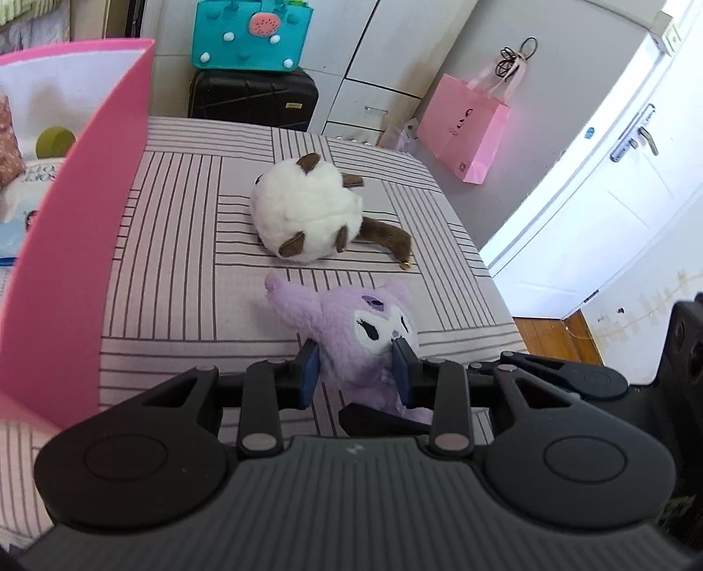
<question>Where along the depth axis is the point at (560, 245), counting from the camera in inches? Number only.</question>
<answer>37.6</answer>
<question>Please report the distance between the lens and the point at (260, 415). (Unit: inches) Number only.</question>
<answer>2.7</answer>
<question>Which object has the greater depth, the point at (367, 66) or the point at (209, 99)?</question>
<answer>point at (367, 66)</answer>
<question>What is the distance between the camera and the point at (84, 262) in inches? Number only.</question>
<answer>5.0</answer>
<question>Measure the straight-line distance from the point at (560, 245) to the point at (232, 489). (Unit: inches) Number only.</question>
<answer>46.1</answer>
